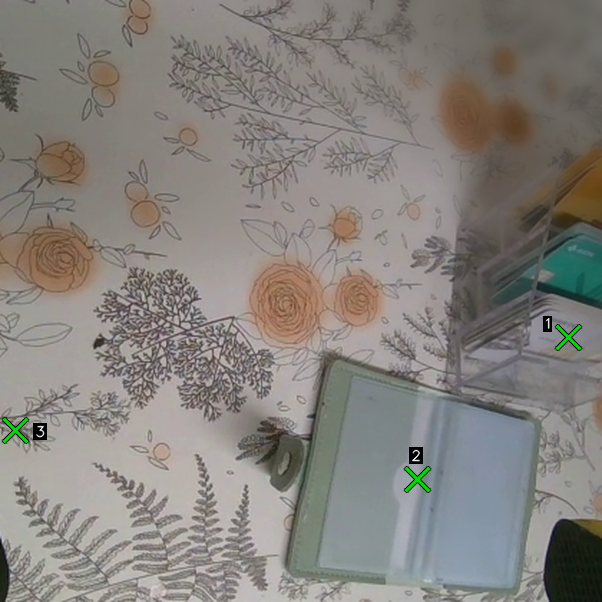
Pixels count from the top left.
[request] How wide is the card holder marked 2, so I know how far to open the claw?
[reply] The card holder marked 2 measures 10.3 cm across.
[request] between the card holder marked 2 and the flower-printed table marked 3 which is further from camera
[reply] Comparing the card holder marked 2 with the flower-printed table marked 3, the object at greater depth is the card holder.
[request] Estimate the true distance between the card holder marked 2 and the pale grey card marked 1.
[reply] Measured point to point, the card holder marked 2 and the pale grey card marked 1 are 11.1 cm apart.
